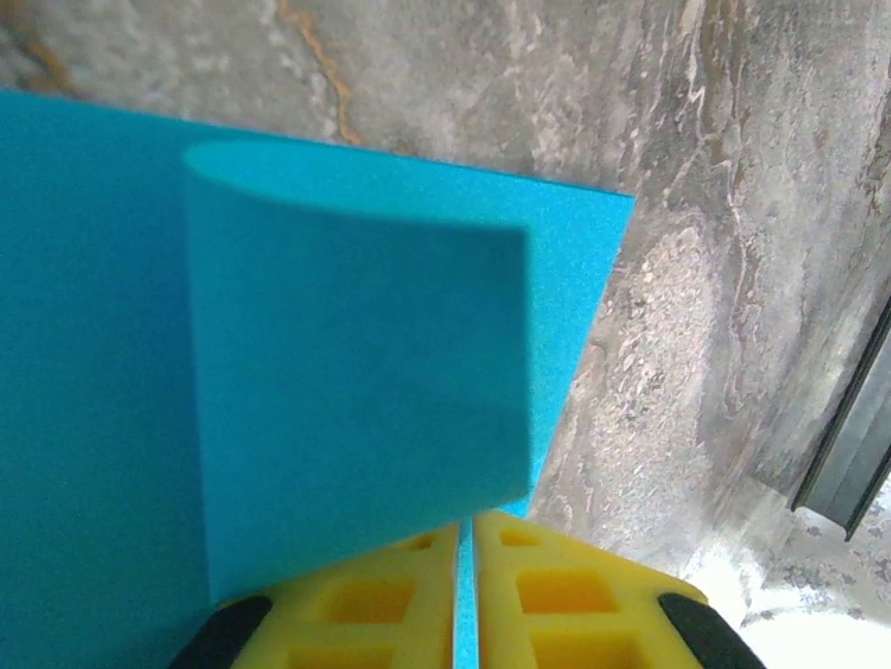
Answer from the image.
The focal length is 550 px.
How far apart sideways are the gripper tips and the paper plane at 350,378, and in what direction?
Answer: Taken left-right from the claw, the paper plane at 350,378 is located 1.3 cm left.
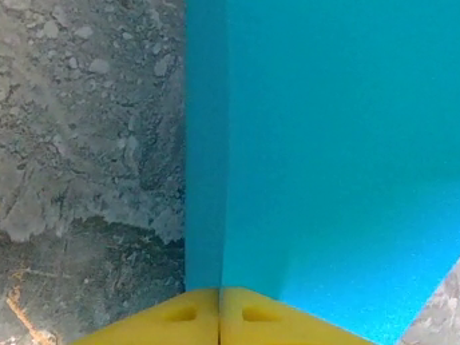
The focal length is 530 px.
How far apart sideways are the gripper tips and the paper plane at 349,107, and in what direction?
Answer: Taken left-right from the claw, the paper plane at 349,107 is located 2.9 cm right.
